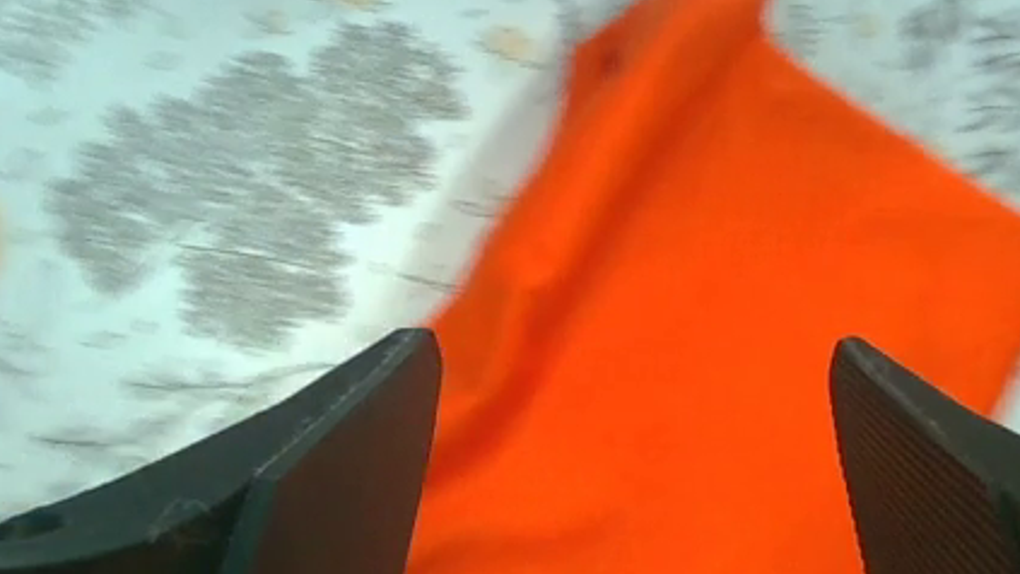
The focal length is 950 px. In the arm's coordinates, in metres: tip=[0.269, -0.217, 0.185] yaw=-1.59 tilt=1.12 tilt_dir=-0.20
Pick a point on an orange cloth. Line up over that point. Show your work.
Orange cloth: at (635, 570)
Where the gripper would land: (484, 391)
Error right in the image ~ 0.047 m
Error up in the image ~ -0.048 m
Image right, in the arm's axes = (cos(yaw), sin(yaw)) = (cos(-1.59), sin(-1.59)) = (-0.019, -1.000)
Image up, in the arm's axes = (-sin(yaw), cos(yaw)) = (1.000, -0.019)
Move = error right * image right + error up * image up = 0.047 * (-0.019, -1.000) + (-0.048) * (1.000, -0.019) = (-0.049, -0.046) m
Goal = tip + move = (0.269, -0.217) + (-0.049, -0.046) = (0.220, -0.263) m
Distance to move = sqrt((-0.049)**2 + (-0.046)**2) = 0.067 m
Lined up before moving (within 0.02 m)? 0.067 >= 0.02, so no
